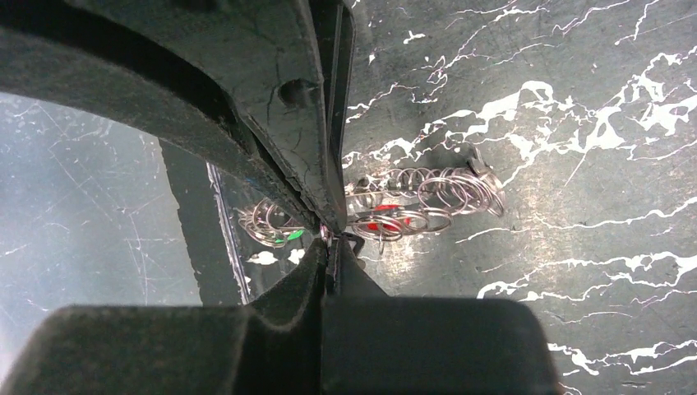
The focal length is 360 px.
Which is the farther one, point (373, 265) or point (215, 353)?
point (373, 265)

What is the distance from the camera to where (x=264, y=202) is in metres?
0.324

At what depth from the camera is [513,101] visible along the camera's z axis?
25.4 cm

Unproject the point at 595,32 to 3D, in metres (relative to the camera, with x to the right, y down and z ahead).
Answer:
(0.164, -0.112, 0.234)

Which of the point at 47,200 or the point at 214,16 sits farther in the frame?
the point at 47,200

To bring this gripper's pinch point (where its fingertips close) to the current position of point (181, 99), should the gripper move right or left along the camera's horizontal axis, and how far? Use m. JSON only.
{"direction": "left", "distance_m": 0.024}

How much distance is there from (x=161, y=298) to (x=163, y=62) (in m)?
0.382

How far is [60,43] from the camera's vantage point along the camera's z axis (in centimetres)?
4.6

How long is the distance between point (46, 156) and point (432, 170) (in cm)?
43.9

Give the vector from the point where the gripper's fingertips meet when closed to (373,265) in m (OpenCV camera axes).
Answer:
(0.028, 0.037, 0.152)

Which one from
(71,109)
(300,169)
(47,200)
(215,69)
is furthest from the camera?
(47,200)

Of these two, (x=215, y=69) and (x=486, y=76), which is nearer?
(x=215, y=69)

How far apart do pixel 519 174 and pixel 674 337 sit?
15.1 cm

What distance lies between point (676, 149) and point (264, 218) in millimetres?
310

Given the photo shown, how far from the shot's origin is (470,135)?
10.45 inches

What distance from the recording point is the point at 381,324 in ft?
0.106

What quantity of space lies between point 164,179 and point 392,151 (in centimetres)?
23.3

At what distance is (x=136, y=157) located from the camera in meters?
0.365

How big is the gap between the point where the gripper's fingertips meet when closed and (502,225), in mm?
170

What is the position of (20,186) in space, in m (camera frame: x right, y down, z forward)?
(-0.403, -0.018, 0.432)

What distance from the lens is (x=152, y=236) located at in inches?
14.68

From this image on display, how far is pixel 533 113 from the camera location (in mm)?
251

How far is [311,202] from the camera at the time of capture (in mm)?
123

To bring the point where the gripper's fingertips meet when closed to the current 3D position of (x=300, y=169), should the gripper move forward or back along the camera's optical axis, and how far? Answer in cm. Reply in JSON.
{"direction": "back", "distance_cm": 4.8}

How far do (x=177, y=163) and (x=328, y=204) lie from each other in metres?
0.283

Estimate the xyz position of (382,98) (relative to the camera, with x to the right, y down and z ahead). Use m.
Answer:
(0.026, -0.081, 0.282)

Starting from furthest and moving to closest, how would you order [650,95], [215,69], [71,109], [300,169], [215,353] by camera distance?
[71,109]
[650,95]
[300,169]
[215,69]
[215,353]
